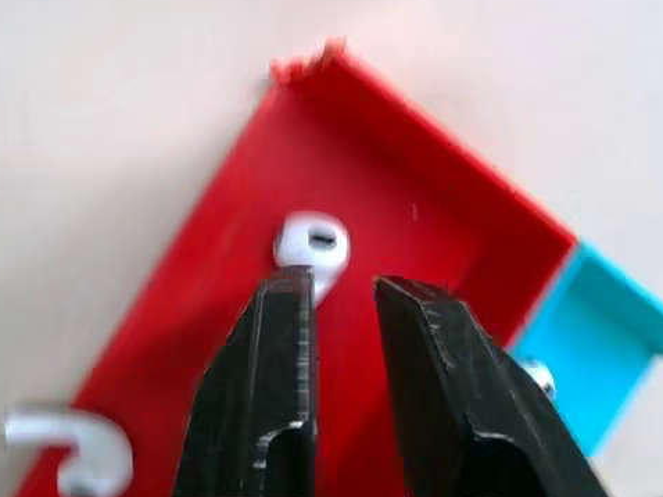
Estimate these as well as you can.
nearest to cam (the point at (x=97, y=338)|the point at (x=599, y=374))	The point at (x=97, y=338)
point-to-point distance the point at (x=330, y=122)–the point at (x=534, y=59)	6.2 centimetres
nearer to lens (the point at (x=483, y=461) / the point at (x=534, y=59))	The point at (x=483, y=461)
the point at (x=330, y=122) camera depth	13.3 centimetres
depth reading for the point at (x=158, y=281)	12.8 centimetres
